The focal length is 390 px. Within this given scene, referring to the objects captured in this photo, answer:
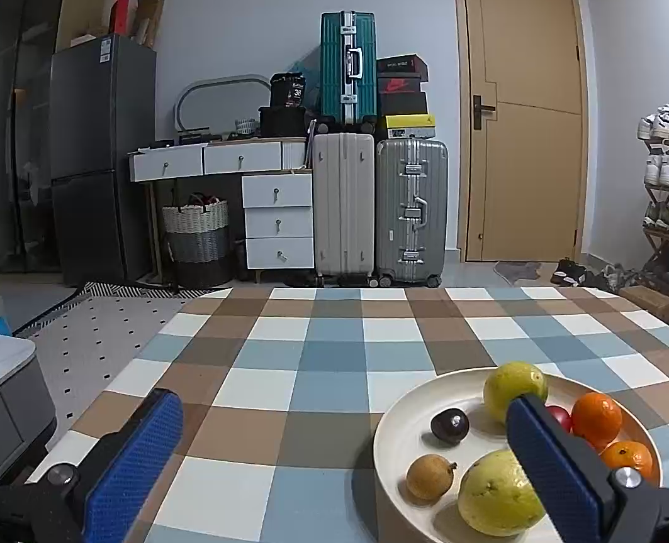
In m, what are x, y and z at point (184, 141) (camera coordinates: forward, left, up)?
(1.791, 0.765, 0.665)

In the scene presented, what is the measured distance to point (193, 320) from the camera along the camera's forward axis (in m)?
0.46

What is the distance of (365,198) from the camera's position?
180.6 cm

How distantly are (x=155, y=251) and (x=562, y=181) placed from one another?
2.63 meters

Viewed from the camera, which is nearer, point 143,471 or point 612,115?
point 143,471

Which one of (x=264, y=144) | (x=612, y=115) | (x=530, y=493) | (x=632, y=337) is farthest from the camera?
(x=612, y=115)

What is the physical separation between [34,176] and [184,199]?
1090 mm

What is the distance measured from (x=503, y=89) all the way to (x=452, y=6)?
0.64 meters

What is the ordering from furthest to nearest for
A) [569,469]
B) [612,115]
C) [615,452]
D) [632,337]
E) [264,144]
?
[612,115] → [264,144] → [632,337] → [615,452] → [569,469]

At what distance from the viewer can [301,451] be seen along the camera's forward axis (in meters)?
0.25

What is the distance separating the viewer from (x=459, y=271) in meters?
2.21

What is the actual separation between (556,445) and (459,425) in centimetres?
17.7

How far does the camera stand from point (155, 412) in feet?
0.29

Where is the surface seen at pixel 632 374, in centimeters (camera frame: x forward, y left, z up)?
(30.6, -31.1, -10.6)

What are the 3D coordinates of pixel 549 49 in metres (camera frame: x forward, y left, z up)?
(2.023, -1.452, 1.531)

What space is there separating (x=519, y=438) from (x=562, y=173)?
275.0 centimetres

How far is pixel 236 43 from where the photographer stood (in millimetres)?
2001

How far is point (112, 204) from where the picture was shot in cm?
176.5

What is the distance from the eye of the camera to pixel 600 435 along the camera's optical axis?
19.7 centimetres

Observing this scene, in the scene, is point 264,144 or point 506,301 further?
point 264,144

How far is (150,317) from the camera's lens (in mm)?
1540

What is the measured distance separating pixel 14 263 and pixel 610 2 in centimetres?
446.6

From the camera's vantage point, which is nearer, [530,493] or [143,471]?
[143,471]
